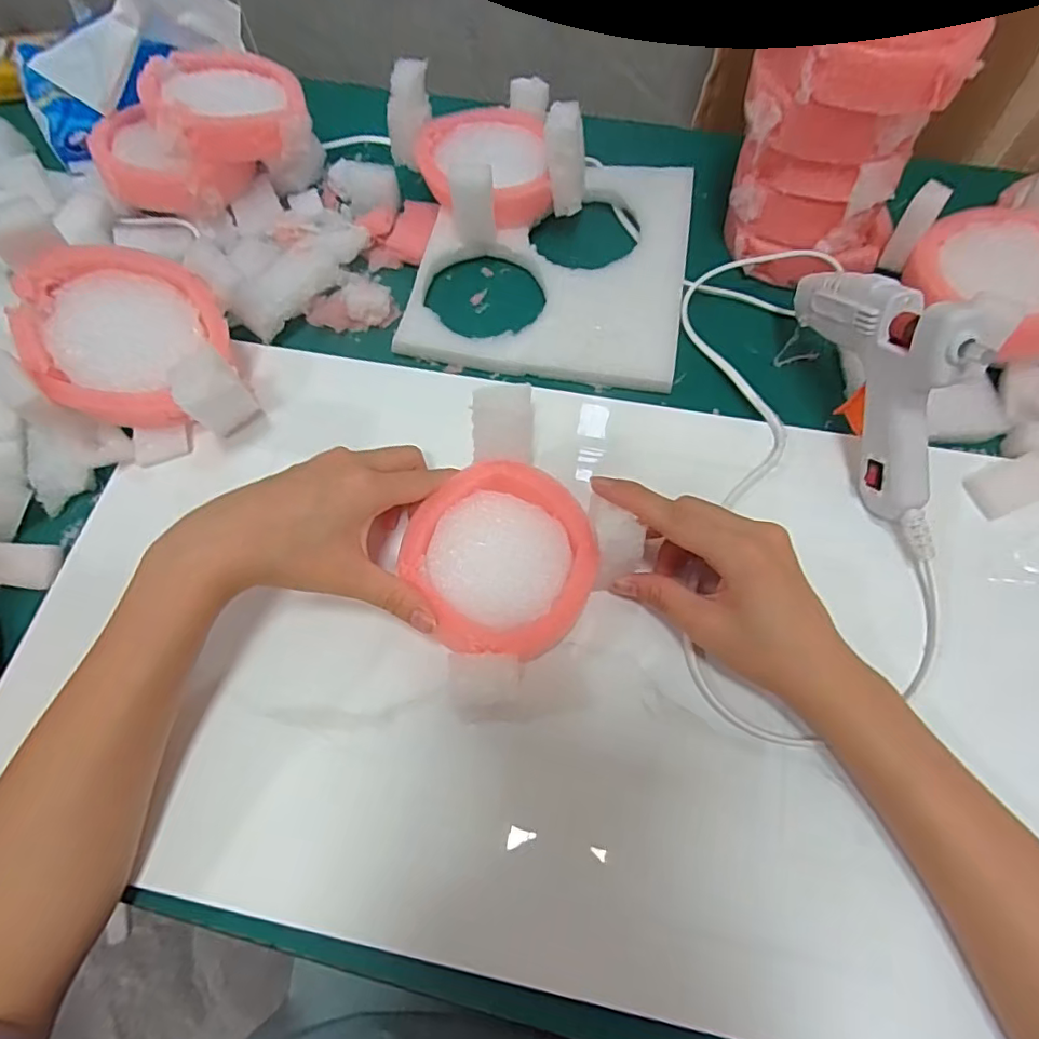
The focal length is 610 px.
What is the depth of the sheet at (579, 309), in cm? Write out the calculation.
Edges: (414, 279), (684, 279)
True span ≈ 18.1 cm
Span in pixels = 684 - 414 = 270 px
Depth = focal length * true span / span in pixels = 610 * 18.1 / 270 = 40.9 cm
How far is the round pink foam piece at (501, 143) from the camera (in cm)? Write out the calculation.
Edges: (390, 149), (585, 150)
True span ≈ 13.2 cm
Span in pixels = sqrt((585 - 390)^2 + (150 - 149)^2) = 195 px
Depth = focal length * true span / span in pixels = 610 * 13.2 / 195 = 41.3 cm
